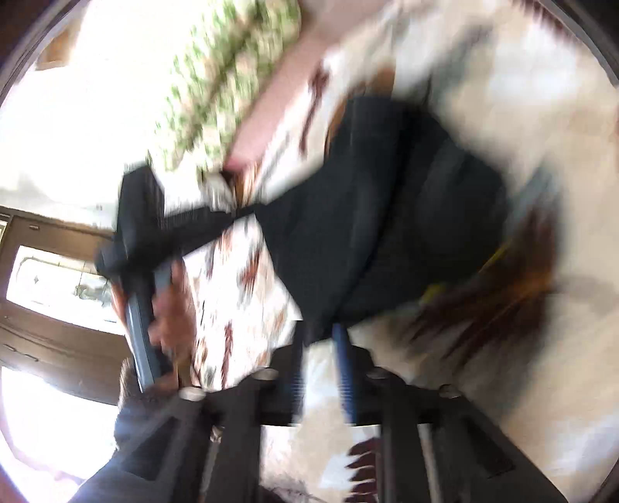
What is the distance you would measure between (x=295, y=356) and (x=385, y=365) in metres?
0.09

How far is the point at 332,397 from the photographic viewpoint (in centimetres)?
18.6

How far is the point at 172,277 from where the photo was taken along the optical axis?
19.4 centimetres

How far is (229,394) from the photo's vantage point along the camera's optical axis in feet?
0.23

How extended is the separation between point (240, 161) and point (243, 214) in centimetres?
42.1

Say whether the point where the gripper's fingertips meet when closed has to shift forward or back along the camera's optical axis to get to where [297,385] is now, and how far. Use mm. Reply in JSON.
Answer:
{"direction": "back", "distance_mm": 50}

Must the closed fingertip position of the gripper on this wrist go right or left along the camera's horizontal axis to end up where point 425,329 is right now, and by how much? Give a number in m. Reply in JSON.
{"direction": "right", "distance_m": 0.067}

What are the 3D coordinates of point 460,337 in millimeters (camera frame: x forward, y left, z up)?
(112, -81, -40)

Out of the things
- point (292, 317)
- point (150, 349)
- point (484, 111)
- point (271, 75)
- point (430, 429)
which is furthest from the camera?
point (271, 75)

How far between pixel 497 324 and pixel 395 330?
0.07m

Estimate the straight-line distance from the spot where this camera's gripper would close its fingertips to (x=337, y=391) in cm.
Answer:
9.1

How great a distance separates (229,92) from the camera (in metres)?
0.35

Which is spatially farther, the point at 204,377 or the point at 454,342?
the point at 204,377

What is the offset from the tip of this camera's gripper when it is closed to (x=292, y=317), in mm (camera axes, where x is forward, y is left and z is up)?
(139, 28, -22)

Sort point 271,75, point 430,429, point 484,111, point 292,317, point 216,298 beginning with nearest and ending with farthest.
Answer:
1. point 430,429
2. point 484,111
3. point 292,317
4. point 271,75
5. point 216,298

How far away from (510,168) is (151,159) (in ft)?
2.05

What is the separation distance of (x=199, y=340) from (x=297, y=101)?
2.501 feet

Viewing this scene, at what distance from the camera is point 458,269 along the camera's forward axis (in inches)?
4.52

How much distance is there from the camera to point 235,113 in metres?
0.40

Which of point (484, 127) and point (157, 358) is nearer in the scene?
point (484, 127)

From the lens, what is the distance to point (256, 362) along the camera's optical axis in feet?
1.08

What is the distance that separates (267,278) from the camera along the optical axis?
352 mm

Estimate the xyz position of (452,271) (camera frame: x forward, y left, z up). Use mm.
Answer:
(117, -76, -3)

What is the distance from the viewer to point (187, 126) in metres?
0.36

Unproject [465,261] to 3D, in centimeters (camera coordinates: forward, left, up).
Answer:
(11.1, -8.1, 0.3)

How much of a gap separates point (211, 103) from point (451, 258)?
49.8cm

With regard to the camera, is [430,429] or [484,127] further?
[484,127]
